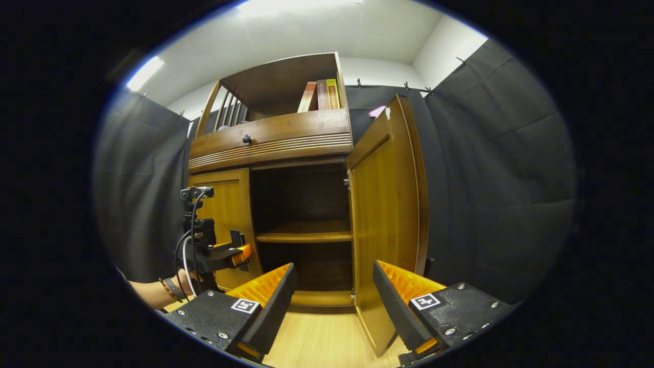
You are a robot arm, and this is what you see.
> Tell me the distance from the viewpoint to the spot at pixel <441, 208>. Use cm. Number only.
85.3
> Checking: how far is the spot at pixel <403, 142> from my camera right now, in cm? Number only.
12.1
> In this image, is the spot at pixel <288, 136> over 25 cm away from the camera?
yes
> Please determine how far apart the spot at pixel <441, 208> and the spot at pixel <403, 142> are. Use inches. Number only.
39.5
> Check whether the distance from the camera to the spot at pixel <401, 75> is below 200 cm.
yes
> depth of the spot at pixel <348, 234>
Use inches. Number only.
17.2
